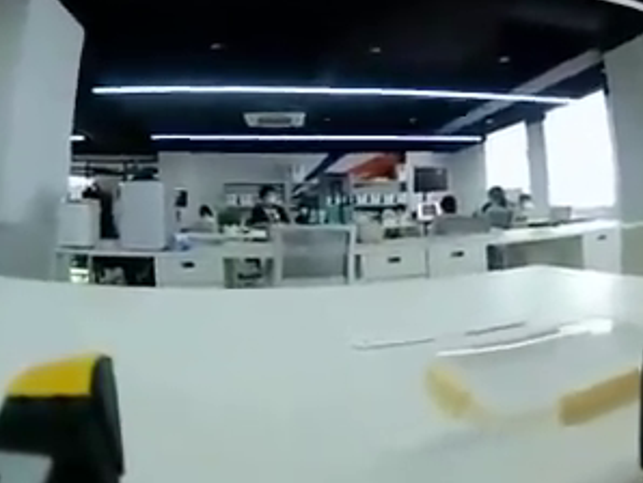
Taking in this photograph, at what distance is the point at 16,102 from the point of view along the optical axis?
2274 mm

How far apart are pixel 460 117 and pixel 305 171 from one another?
2.096 metres

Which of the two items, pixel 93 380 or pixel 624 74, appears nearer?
pixel 93 380

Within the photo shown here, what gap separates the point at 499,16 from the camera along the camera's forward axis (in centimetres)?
337.0

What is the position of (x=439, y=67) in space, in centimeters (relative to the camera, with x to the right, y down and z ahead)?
(126.0, -185.0, 451.2)

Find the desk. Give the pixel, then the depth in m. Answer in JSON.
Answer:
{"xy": [298, 475], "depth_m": 0.307}

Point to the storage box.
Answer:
(536,384)

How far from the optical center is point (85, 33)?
3381 mm

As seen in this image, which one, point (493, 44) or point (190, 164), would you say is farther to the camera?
point (190, 164)

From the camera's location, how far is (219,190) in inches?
220.46

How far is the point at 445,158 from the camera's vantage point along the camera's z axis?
17.916 ft

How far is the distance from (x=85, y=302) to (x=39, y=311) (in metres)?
0.134

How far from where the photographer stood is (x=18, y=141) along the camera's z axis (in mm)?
2361

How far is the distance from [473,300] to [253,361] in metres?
0.512

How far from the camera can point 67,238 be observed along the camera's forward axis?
242.9cm

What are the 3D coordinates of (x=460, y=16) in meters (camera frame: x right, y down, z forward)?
(1.183, -1.907, 3.407)

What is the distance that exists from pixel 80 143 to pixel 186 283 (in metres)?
4.305

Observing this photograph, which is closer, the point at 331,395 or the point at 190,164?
the point at 331,395

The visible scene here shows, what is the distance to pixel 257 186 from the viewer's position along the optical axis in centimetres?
563.0
